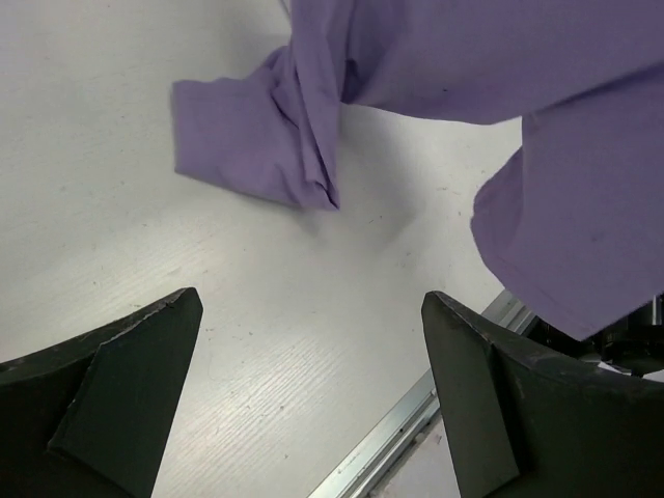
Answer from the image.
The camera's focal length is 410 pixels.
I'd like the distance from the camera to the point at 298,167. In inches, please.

Around 13.8 in

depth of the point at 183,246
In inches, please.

Around 13.1 in

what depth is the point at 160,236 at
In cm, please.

Around 32.6 cm

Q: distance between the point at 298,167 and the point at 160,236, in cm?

Around 12.7 cm

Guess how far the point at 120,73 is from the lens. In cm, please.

Around 34.6 cm

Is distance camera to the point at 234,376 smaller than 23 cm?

No

